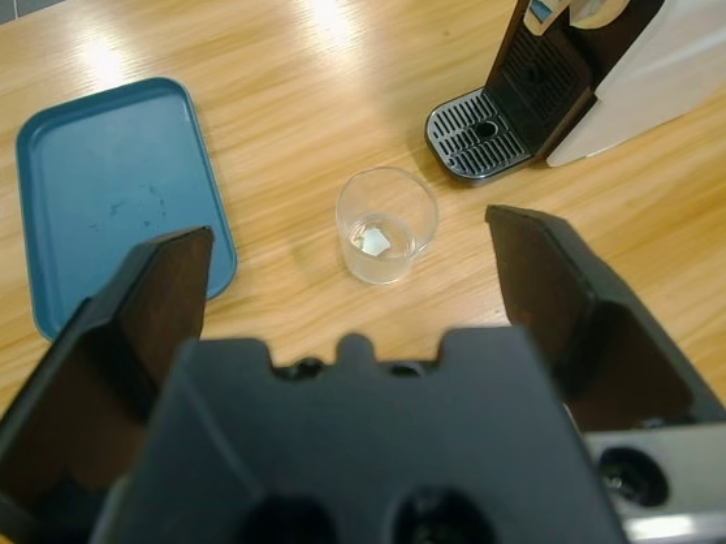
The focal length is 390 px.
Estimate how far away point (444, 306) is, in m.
0.328
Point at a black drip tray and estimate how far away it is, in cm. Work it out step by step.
Location: (470, 137)
Edges: (446, 102), (498, 174)
Size in the image = sqrt((498 - 446)^2 + (174 - 102)^2) = 89 px
True size ≈ 8.3 cm
Distance = focal length * true size / size in the image = 390 * 8.3 / 89 = 36.4 cm
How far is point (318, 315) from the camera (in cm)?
32.7
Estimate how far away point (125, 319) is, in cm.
7.5
